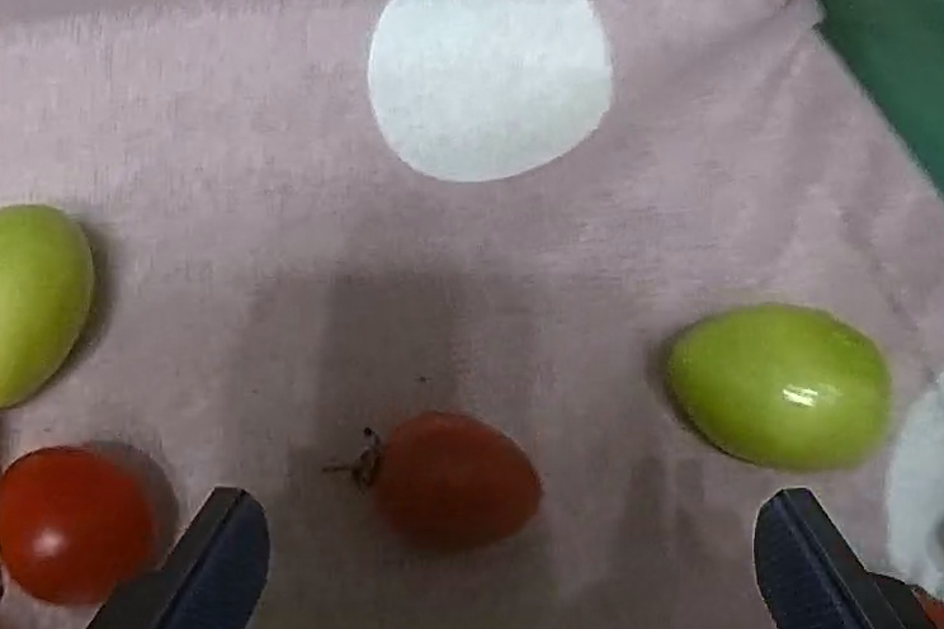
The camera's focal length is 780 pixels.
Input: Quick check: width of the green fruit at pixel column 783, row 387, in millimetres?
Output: 35 mm
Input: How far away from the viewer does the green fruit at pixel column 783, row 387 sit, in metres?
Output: 0.152 m
